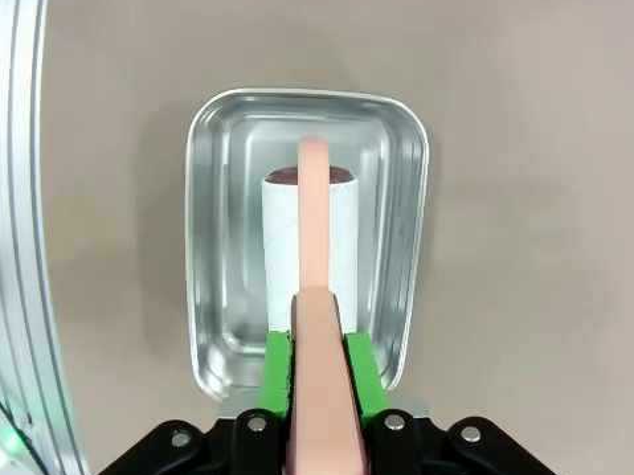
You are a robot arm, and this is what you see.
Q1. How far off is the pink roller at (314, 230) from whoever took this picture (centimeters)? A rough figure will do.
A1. 19 cm

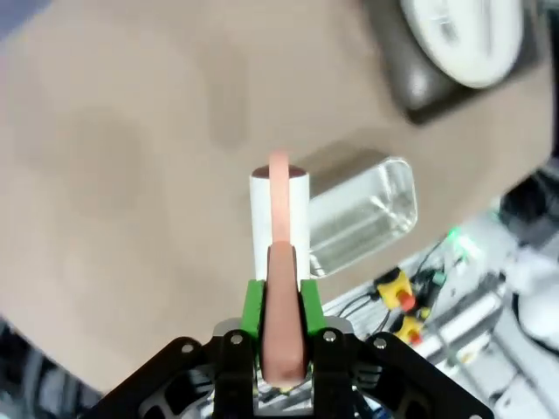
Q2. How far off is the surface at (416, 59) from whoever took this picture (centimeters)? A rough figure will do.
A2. 38 cm

